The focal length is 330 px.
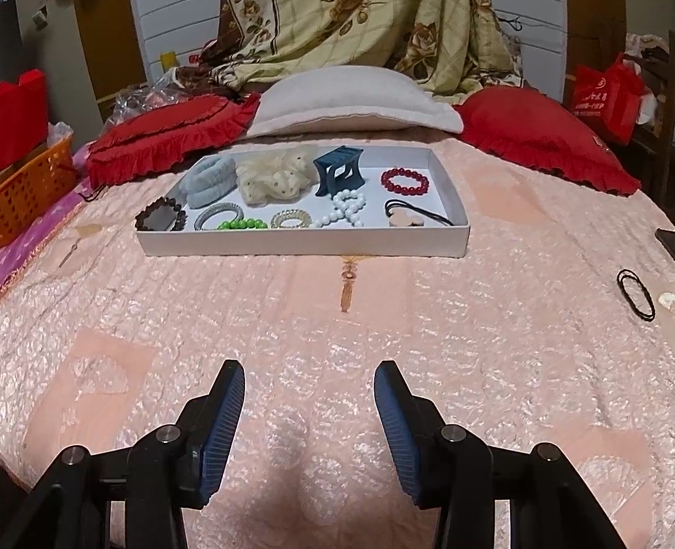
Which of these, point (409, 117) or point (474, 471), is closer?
point (474, 471)

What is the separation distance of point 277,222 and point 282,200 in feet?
0.180

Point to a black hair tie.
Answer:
(622, 282)

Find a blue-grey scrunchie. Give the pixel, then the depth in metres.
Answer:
[211,182], 0.384 metres

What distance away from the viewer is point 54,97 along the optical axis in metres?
1.083

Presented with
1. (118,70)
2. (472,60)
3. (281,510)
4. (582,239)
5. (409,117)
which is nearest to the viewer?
(281,510)

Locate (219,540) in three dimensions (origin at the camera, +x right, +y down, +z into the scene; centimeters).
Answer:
(-5.9, 14.1, 12.7)

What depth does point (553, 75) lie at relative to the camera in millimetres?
962

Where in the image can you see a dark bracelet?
(160, 220)

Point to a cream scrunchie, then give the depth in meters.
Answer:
(271, 176), 0.376 meters

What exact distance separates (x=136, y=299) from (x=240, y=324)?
11.8cm

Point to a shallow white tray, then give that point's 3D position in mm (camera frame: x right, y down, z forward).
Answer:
[300,241], at (-33, -30, 300)

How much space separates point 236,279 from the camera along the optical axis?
28.6 centimetres

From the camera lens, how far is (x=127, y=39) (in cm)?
96.2

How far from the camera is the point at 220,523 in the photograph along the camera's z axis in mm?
135

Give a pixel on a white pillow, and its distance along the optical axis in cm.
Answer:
(355,100), 51.8 cm

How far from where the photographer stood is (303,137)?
1.910 ft

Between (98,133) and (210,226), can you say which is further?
(98,133)

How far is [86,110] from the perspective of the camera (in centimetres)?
115.8

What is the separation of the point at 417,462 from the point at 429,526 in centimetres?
11.1

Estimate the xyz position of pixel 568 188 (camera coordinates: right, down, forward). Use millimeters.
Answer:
(363, -135, 415)

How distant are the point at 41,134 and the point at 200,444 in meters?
0.771

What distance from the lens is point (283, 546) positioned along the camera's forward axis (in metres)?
0.128
